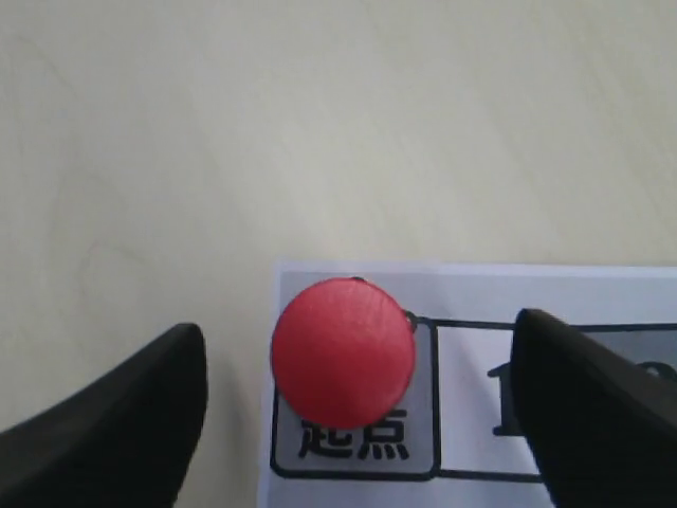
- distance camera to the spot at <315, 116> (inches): 7.6
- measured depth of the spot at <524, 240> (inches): 7.2
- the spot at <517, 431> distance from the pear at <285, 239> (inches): Not visible
